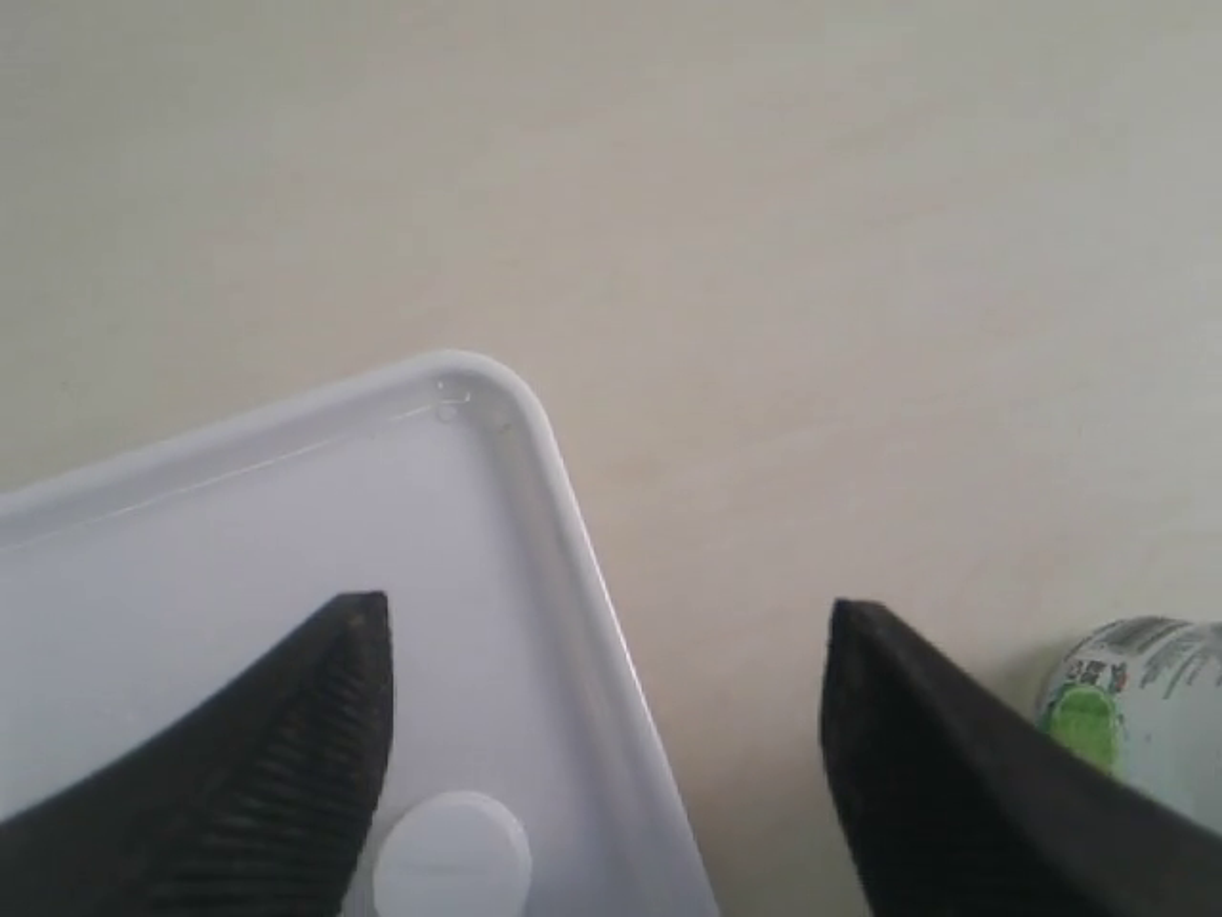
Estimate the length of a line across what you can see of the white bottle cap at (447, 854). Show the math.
True span ~ 4.1 cm
Edges: (379, 854), (529, 854)
Span in the image = 529 - 379 = 150 px
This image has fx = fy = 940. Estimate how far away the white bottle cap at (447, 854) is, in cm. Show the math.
Depth = focal length * true span / span in the image = 940 * 4.1 / 150 = 25.7 cm
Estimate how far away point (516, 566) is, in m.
0.28
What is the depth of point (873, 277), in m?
0.31
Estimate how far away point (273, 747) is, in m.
0.08
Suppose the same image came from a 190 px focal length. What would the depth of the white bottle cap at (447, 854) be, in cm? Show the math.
Depth = focal length * true span / span in the image = 190 * 4.1 / 150 = 5.2 cm
